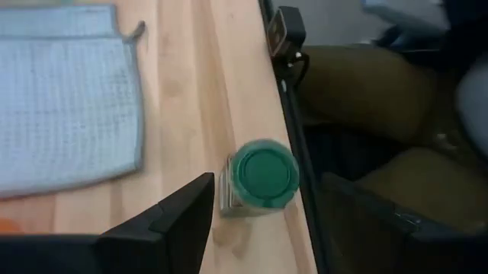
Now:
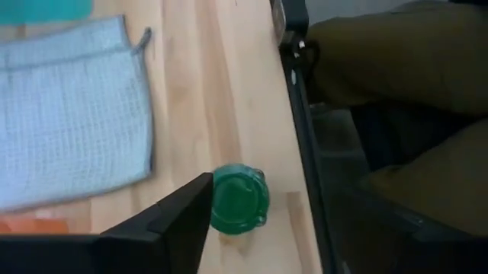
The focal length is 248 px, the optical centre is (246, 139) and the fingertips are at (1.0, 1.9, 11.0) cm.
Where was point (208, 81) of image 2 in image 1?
[203, 79]
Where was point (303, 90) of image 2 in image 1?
[293, 98]
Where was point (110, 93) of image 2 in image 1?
[94, 80]
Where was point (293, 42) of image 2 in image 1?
[288, 52]
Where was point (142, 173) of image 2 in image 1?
[130, 166]
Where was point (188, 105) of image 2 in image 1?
[182, 100]
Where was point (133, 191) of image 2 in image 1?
[114, 186]
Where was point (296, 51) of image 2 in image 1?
[291, 61]
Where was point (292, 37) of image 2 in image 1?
[288, 48]
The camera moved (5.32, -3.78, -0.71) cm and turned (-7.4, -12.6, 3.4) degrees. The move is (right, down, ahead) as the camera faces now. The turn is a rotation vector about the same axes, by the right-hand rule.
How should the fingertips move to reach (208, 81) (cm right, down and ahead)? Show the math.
In image 1: (203, 79)
Lens distortion: small
Corrected for the turn = (203, 79) rotated by (7.4, 12.6, -3.4) degrees = (253, 46)
Shift in x = 253 − 208 = 45 px
Pixels from centre = 253 − 246 = 7 px
Depth = (focal length × move right − pixels from centre × move ahead) / shift = (248 × 5.32 − 7 × (-0.71)) / 45 = (1319.36 − (-4.97)) / 45 = 1324.33 / 45 = 29.4 cm
Right of the camera = (x − centre x) × depth / focal length = (208 − 246) × 29.4 / 248 = -4.5 cm
Down from the camera = (y − centre y) × depth / focal length = (81 − 139) × 29.4 / 248 = -6.9 cm
From the fingertips = (right, down, depth) − fingertips = (-4.5, -6.9, 29.4) − (1.0, 1.9, 11.0) = (-5.5, -8.8, 18.4) cm
If I closed now, would that point be between the fingertips? no
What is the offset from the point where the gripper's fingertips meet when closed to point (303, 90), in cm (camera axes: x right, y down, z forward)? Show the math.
In image 1: (293, 98)
Lens distortion: small
Corrected for the turn = (293, 98) rotated by (7.4, 12.6, -3.4) degrees = (352, 55)
Shift in x = 352 − 303 = 49 px
Pixels from centre = 352 − 246 = 106 px
Depth = (focal length × move right − pixels from centre × move ahead) / shift = (248 × 5.32 − 106 × (-0.71)) / 49 = (1319.36 − (-75.26)) / 49 = 1394.62 / 49 = 28.5 cm
Right of the camera = (x − centre x) × depth / focal length = (303 − 246) × 28.5 / 248 = 6.6 cm
Down from the camera = (y − centre y) × depth / focal length = (90 − 139) × 28.5 / 248 = -5.6 cm
From the fingertips = (right, down, depth) − fingertips = (6.6, -5.6, 28.5) − (1.0, 1.9, 11.0) = (5.6, -7.5, 17.5) cm
If I closed now, would that point be between the fingertips? no
